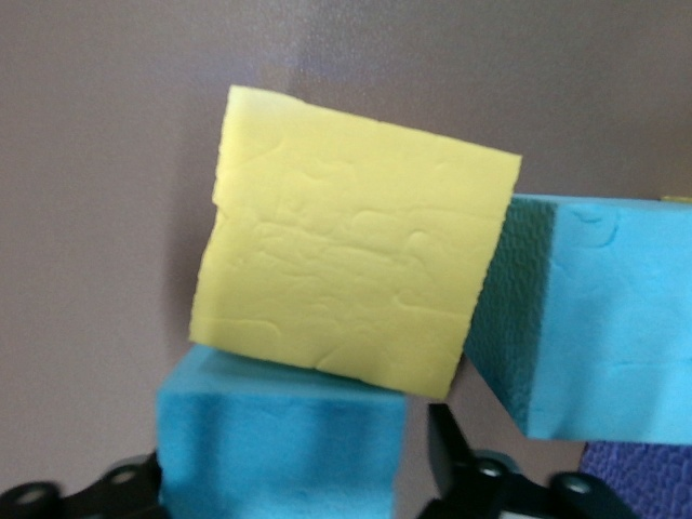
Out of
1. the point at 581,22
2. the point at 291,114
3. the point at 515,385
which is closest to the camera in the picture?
the point at 291,114

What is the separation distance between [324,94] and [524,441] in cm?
15.8

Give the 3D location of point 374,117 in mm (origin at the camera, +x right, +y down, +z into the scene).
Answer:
(9, -50, 145)

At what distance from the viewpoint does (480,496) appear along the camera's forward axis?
9.5 cm

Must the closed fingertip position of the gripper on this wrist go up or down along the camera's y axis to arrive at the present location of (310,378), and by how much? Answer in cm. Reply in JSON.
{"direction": "up", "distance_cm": 3.2}

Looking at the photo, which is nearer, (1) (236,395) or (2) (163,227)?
(1) (236,395)

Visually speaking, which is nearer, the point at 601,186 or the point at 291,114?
the point at 291,114

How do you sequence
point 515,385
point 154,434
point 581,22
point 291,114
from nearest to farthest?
point 291,114 < point 515,385 < point 581,22 < point 154,434

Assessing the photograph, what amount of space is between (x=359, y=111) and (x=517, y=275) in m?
0.077

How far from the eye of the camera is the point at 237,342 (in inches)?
3.74

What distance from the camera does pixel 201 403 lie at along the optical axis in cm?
9.6

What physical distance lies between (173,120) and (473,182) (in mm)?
109

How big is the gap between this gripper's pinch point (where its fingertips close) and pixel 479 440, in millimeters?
67

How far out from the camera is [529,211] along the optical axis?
0.104 meters

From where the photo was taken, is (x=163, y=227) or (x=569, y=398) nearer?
(x=569, y=398)

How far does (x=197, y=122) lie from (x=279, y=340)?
3.57 inches

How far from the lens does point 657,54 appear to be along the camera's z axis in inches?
5.53

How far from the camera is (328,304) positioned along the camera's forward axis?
0.093 meters

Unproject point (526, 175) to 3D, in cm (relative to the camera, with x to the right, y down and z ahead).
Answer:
(6.3, -3.1, 14.9)

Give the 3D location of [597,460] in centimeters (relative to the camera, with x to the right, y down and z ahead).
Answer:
(9.8, 7.9, 16.4)

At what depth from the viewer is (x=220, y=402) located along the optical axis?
96 millimetres

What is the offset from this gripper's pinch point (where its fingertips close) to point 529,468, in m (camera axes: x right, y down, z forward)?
(0.087, 0.028, 0.012)

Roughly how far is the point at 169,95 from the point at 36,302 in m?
0.094

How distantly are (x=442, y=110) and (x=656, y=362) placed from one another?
9.8 centimetres

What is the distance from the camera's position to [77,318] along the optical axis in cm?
16.0

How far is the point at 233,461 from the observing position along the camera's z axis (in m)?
0.100

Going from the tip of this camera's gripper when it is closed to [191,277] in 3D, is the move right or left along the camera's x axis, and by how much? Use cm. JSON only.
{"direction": "left", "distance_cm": 4.8}
